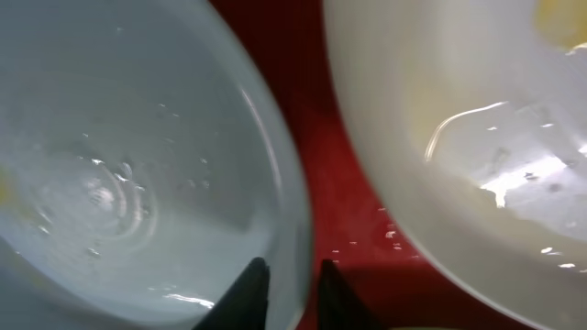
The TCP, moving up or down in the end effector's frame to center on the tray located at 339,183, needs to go 2.4 centimetres up.
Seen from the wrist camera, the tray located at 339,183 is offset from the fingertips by 1.6 centimetres to the right.
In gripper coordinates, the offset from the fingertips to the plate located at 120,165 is 6.6 centimetres to the left, 2.3 centimetres up and 3.1 centimetres forward.
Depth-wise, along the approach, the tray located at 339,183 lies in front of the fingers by 1.6 centimetres.
